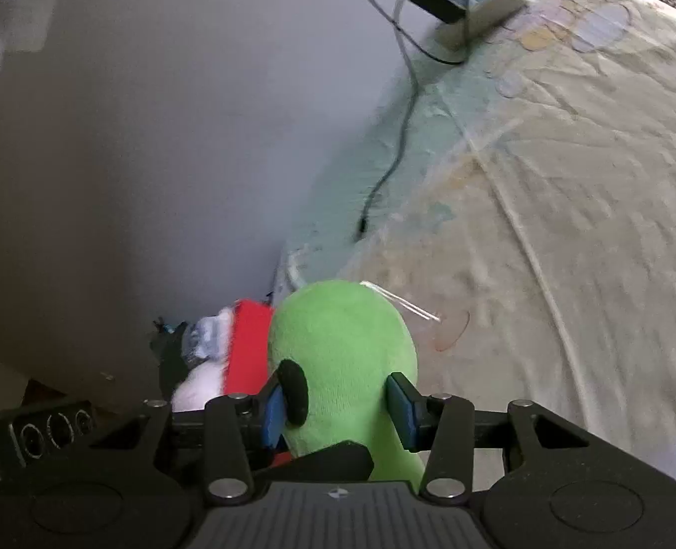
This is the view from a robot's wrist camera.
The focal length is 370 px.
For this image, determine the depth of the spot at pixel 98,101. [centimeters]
Estimated at 57.1 centimeters.
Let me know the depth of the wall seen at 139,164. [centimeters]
Depth: 70.1 centimeters.
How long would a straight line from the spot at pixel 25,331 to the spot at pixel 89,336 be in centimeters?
My estimate is 51.4 centimeters.
